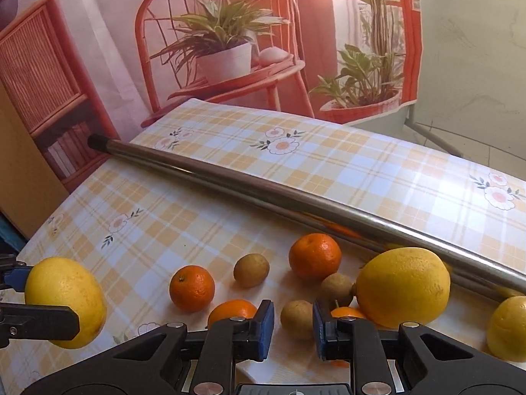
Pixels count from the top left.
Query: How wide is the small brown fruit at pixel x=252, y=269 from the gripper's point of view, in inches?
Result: 1.2
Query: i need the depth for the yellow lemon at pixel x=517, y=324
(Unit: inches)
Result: 5.3
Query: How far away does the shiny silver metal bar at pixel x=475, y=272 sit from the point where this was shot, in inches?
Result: 7.1
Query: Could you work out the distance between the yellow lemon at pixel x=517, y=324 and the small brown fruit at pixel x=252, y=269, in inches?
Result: 7.8
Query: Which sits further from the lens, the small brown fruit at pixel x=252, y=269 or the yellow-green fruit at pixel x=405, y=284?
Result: small brown fruit
